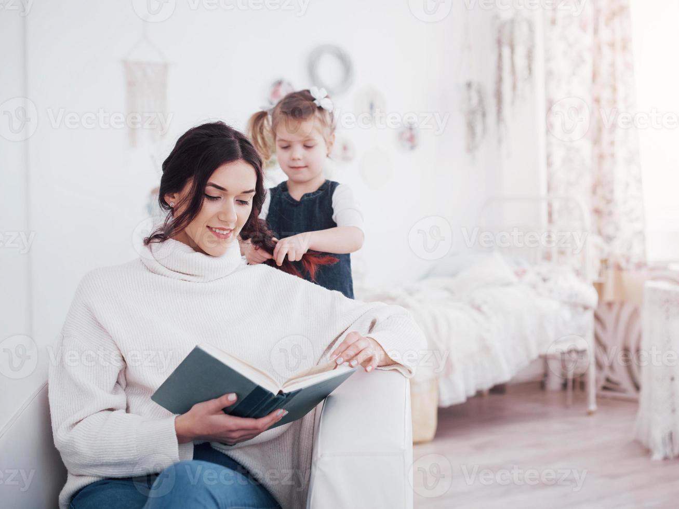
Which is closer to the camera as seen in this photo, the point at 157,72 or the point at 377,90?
the point at 157,72

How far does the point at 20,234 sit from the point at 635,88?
10.4 ft

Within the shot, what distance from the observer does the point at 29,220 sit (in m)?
2.62

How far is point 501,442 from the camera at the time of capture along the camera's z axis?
2728 millimetres

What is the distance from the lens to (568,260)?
370cm

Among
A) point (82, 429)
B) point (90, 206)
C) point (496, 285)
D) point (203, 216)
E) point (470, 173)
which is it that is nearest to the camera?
point (82, 429)

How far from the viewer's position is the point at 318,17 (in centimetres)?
327

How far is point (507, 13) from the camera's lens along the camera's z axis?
4.07m

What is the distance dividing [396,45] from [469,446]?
7.43ft

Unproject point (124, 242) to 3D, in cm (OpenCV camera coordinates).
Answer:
(-93, -5, 281)

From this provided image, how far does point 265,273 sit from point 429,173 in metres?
2.65

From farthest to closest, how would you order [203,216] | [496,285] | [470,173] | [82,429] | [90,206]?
[470,173]
[496,285]
[90,206]
[203,216]
[82,429]

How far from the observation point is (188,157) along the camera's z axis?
130 centimetres

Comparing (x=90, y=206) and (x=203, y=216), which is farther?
(x=90, y=206)

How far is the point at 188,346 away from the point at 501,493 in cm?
138

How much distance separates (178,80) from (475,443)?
6.69 feet

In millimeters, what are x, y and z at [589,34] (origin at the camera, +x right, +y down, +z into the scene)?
(1435, -1261, 3748)

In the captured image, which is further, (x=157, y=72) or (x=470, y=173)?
(x=470, y=173)

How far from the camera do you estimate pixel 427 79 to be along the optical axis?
12.8 feet

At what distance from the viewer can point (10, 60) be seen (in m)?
2.57

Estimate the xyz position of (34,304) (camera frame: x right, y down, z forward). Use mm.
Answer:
(-1265, 208, 2665)

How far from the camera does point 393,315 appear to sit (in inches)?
55.7

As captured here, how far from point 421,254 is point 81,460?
296cm
